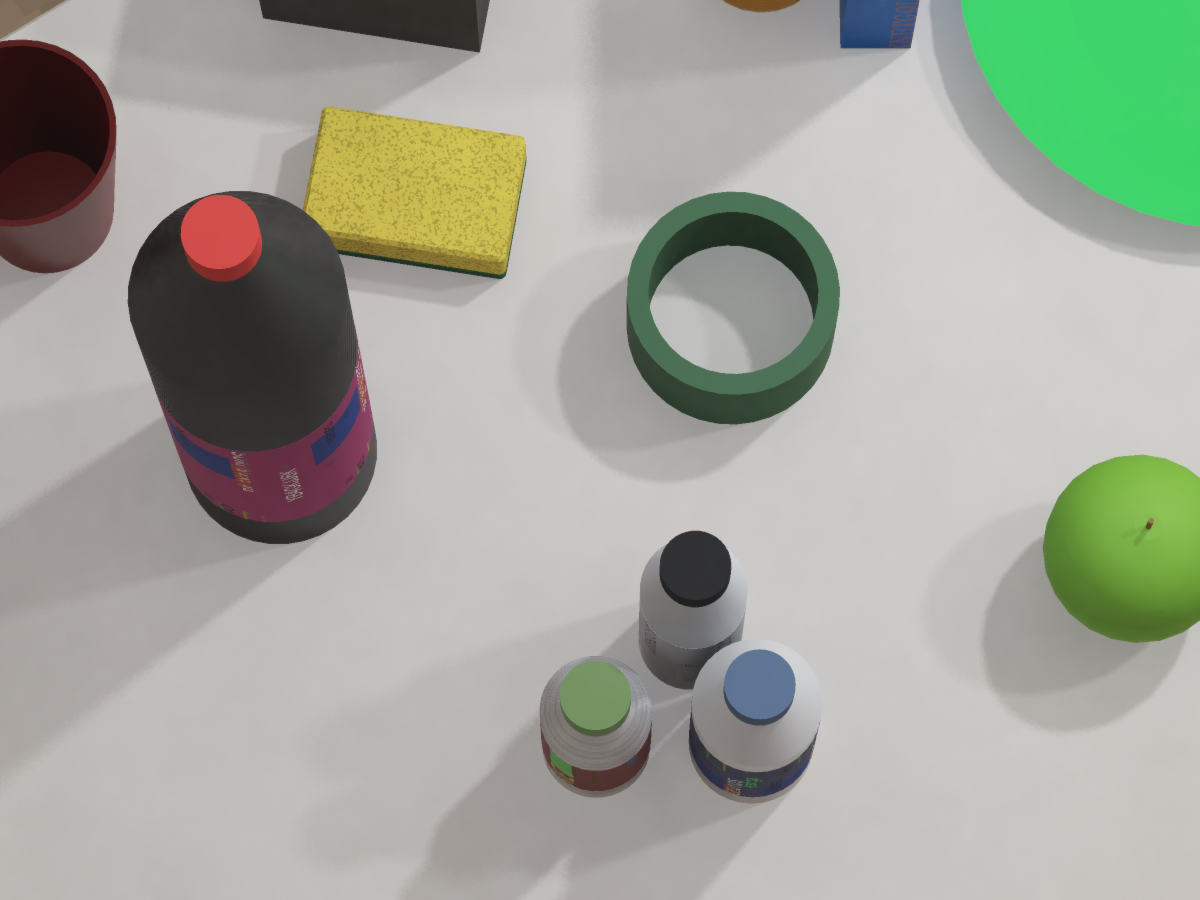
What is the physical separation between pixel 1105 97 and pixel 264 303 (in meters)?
0.488

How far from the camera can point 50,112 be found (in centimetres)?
193.4

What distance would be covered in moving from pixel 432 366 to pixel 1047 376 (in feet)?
0.920

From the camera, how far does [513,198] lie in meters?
1.939

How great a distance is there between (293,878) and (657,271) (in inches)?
12.55

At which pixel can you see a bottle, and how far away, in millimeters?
(596,726), 1797 millimeters

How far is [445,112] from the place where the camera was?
1979mm

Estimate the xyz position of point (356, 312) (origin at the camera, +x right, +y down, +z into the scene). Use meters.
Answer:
(-0.112, -0.063, 1.953)

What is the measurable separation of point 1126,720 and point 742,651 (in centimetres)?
19.8

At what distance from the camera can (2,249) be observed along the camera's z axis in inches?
75.52

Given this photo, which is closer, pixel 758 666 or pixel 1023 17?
pixel 758 666

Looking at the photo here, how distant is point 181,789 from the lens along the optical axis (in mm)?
1893

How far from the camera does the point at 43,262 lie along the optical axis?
1.934 meters

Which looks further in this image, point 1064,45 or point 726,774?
point 1064,45

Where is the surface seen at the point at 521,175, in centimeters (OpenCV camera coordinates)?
(-3.6, -12.6, 195.4)

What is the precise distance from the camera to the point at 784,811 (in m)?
1.890

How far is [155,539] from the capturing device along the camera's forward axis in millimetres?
1924
